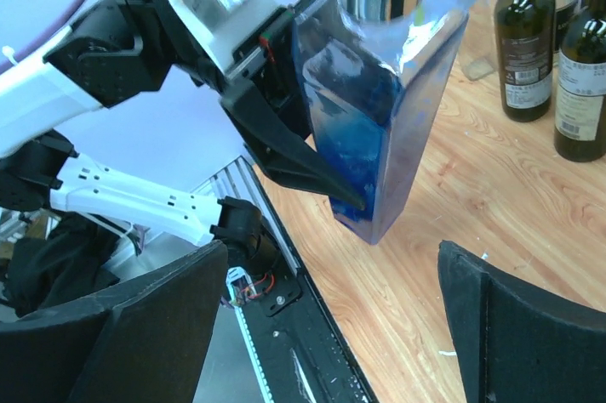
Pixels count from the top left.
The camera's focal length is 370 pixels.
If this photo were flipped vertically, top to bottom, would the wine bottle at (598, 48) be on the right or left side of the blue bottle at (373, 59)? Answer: right
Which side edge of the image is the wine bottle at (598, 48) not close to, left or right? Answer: left
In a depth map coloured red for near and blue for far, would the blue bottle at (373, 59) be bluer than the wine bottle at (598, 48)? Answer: no
